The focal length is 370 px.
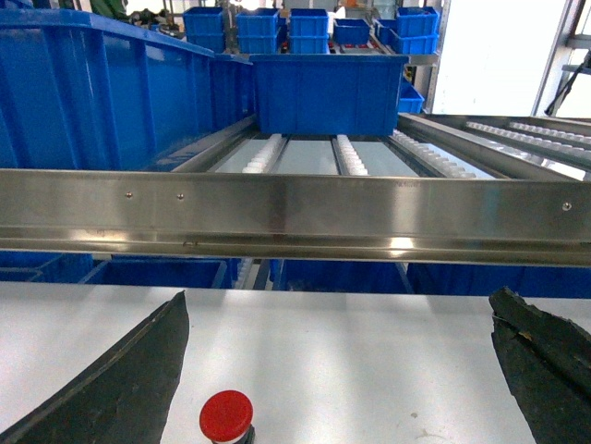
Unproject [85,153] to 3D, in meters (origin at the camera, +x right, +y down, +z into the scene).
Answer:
(-0.239, -0.084, 0.407)

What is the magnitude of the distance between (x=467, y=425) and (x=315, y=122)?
27.53 inches

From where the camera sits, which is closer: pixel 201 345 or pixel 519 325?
pixel 519 325

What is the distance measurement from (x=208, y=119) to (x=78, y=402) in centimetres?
76.7

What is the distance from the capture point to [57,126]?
38.7 centimetres

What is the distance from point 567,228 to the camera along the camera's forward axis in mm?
397

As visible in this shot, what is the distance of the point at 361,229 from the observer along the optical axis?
1.314 feet

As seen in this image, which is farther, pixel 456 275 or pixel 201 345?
pixel 456 275

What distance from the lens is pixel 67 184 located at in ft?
1.245

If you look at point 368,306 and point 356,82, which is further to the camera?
point 356,82

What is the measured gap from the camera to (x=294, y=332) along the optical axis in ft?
1.417

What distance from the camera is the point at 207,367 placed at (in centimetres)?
38.7

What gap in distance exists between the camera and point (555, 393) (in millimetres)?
78

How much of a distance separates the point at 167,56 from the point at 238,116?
0.372 metres

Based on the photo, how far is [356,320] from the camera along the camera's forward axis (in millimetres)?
449

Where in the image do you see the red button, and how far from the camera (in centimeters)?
(226, 417), 25.5 centimeters

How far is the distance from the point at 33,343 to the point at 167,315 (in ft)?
1.413

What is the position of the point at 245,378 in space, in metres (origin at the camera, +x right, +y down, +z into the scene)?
(-0.058, 0.152, 0.376)
